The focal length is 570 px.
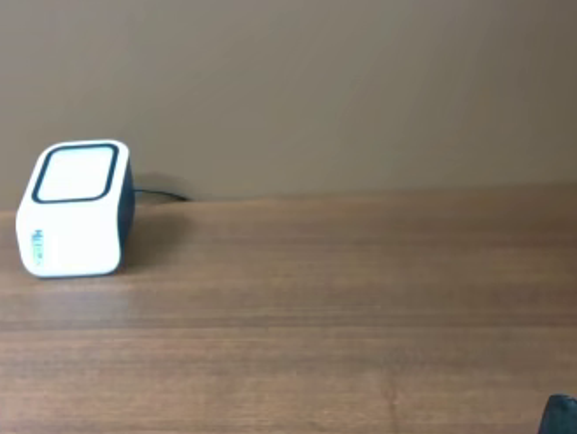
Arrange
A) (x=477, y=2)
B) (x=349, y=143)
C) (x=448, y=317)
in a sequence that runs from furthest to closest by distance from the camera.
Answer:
(x=349, y=143), (x=477, y=2), (x=448, y=317)

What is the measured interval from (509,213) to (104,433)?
43.7 centimetres

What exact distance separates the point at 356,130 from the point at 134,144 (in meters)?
0.243

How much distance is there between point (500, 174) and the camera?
25.43 inches

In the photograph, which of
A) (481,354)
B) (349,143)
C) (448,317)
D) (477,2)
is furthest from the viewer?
(349,143)

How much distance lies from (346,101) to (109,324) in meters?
0.331

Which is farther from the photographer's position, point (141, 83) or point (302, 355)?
point (141, 83)

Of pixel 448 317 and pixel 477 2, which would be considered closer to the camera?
pixel 448 317

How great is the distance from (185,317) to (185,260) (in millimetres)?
90

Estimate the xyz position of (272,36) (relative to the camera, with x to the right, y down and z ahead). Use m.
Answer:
(-0.016, -0.182, 0.571)

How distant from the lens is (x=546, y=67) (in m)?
0.594

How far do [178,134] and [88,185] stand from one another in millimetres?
136

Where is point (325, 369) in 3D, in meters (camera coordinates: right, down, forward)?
(0.024, 0.102, 0.383)

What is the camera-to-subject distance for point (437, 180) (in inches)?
25.46

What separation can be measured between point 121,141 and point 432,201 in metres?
0.343

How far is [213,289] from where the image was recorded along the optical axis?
0.479 metres

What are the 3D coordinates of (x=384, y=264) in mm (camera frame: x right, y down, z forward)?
(84, 41, 505)

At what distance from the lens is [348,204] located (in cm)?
61.7

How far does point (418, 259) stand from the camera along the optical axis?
512mm

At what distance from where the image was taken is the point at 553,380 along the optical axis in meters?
0.370

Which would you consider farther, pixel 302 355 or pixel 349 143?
pixel 349 143

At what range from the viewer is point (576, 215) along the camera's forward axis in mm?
578

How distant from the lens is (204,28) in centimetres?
56.6
